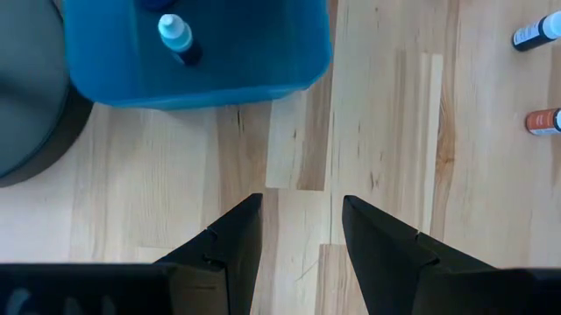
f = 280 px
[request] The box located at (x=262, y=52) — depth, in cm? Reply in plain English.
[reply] It's 20.9 centimetres away.
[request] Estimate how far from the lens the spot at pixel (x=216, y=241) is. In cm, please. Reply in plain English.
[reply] Maybe 6.8 centimetres.
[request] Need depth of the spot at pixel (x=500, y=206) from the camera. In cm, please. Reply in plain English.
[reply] 22.8 centimetres from the camera.
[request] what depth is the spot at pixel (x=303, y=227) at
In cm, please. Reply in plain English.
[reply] Close to 21.1 centimetres.
